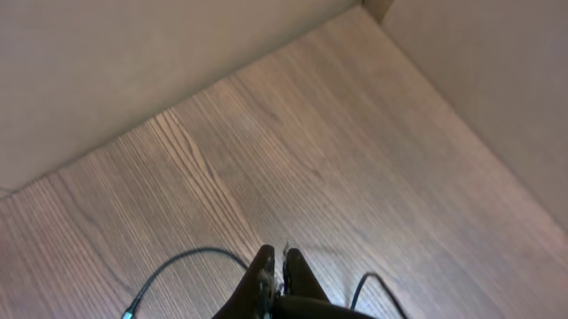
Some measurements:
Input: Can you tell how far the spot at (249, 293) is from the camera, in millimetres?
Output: 63 millimetres.
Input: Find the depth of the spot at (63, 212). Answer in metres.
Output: 0.377 metres.
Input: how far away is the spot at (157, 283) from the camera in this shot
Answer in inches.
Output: 14.3 inches.
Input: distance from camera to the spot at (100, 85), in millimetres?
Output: 334 millimetres.
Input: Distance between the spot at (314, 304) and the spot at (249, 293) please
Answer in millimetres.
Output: 14 millimetres.
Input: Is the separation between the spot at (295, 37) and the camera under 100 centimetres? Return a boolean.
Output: True
